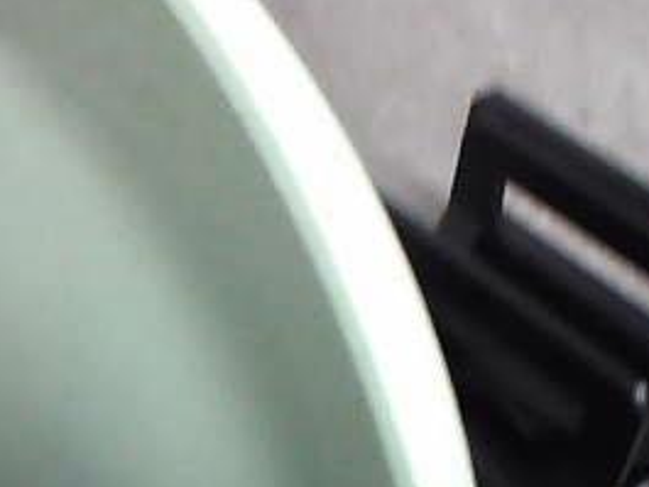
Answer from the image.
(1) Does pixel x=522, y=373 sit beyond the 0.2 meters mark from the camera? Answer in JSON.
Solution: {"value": true}
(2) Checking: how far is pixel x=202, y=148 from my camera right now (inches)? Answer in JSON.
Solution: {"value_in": 5.3}
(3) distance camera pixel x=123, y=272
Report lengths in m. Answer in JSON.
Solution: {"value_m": 0.157}
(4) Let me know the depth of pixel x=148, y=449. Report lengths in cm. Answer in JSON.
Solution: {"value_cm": 16.4}
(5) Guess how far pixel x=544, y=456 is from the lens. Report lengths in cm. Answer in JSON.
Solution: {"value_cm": 29.8}
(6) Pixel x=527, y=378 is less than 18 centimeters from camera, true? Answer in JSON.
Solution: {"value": false}
